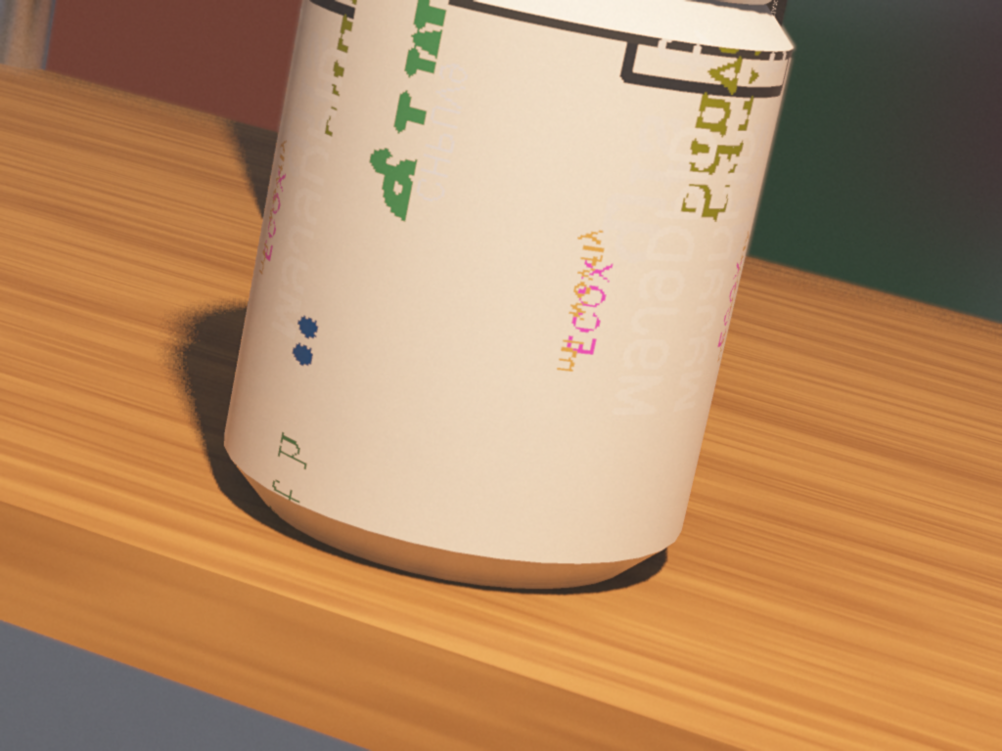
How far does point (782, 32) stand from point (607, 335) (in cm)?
4.8

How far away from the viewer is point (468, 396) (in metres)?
0.287

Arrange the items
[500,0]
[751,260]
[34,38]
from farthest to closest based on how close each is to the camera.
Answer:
[34,38], [751,260], [500,0]

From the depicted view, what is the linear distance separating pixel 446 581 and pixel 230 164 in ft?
0.911

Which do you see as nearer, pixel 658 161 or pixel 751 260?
pixel 658 161

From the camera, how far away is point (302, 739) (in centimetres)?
293.7

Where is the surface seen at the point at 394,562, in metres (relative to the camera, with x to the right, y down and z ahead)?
(-0.014, 0.024, 0.299)

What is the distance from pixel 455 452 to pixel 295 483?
0.023 meters

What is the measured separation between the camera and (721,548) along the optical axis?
33.7 centimetres

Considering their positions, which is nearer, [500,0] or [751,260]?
[500,0]

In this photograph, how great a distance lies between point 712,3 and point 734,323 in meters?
0.214

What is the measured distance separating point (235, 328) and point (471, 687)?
144mm

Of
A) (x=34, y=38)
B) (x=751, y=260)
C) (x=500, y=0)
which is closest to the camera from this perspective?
(x=500, y=0)

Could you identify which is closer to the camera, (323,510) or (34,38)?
(323,510)

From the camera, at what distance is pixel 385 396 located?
0.289 m

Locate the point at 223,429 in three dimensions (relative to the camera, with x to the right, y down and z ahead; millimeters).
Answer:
(-41, 8, 344)

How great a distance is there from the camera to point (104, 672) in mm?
3017

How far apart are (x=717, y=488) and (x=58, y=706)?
2.616 meters

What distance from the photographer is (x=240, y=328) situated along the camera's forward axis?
15.98 inches

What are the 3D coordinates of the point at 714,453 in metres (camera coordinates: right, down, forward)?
(0.036, 0.013, 0.388)

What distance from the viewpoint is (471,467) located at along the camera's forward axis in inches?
11.39

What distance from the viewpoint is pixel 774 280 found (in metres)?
0.556

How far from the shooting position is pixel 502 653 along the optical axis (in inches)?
10.94
